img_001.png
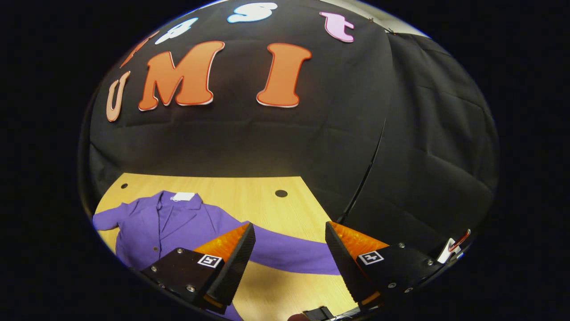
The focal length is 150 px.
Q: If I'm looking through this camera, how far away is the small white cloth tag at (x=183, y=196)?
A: 0.44 metres.
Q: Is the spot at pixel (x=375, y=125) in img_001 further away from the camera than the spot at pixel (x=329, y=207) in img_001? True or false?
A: False.
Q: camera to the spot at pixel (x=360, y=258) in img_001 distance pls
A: 0.06 metres.
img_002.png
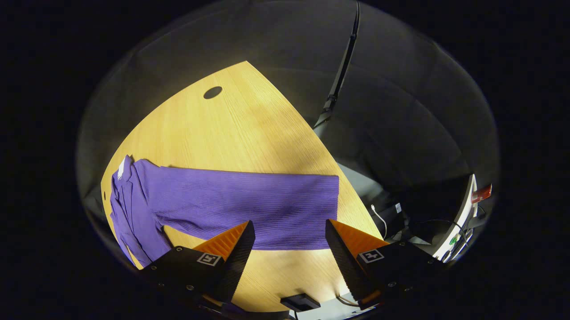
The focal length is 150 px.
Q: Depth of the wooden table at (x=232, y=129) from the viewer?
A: 0.25 metres.
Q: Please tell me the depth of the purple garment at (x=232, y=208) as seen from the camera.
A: 0.20 metres.
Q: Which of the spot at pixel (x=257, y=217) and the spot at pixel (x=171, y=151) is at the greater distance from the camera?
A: The spot at pixel (x=171, y=151).
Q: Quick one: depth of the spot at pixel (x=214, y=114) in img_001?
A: 0.44 metres.
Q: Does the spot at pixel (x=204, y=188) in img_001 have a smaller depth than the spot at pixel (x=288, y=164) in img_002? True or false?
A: False.
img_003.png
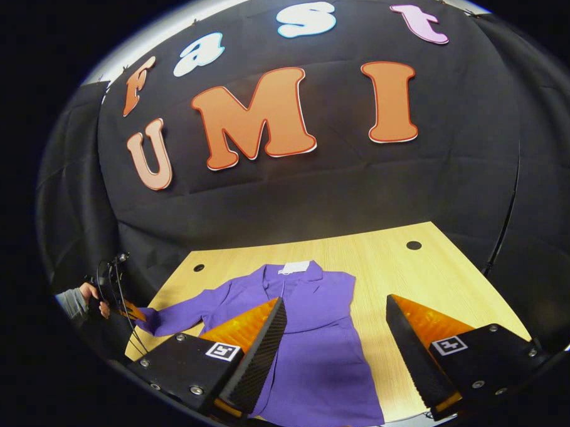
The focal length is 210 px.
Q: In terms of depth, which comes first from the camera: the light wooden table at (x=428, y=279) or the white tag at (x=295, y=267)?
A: The light wooden table.
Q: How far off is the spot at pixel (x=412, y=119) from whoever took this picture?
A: 0.43 metres.
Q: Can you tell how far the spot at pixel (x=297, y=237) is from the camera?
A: 0.77 metres.
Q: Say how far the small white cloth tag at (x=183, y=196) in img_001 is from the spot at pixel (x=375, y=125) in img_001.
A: 0.91 metres.
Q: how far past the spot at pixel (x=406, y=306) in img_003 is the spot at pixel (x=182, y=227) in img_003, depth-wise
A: 0.70 metres.
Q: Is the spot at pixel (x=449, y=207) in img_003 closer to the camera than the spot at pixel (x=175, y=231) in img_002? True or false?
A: False.
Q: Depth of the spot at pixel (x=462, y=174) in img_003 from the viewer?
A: 0.48 metres.
